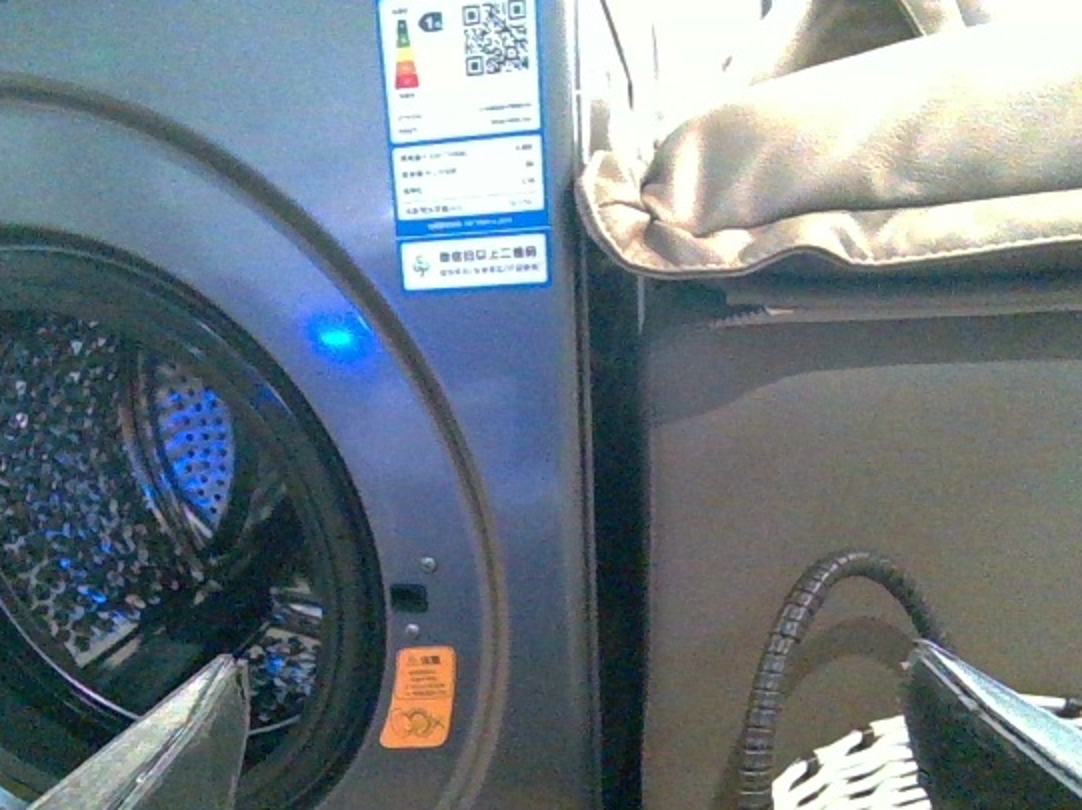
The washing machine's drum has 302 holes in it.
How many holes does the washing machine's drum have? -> 302 holes
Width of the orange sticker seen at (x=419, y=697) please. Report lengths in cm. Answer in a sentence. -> I'd estimate 3.2 centimeters.
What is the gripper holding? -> Nothing
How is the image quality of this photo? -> Grainy and somewhat blurry, with overexposed bright areas
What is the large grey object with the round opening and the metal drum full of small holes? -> It is a front-loading washing machine.
